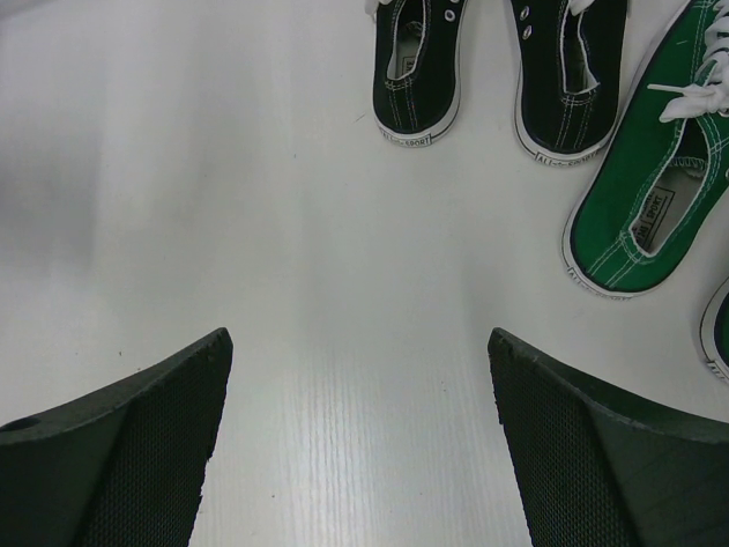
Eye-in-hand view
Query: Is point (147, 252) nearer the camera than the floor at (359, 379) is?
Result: no
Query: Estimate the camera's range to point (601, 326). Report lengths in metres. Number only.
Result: 0.282
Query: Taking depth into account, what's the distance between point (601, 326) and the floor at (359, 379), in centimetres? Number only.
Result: 16.1
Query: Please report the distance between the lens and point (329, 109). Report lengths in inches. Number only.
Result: 14.9
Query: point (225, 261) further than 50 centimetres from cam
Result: no
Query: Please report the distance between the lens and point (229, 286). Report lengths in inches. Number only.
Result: 14.2
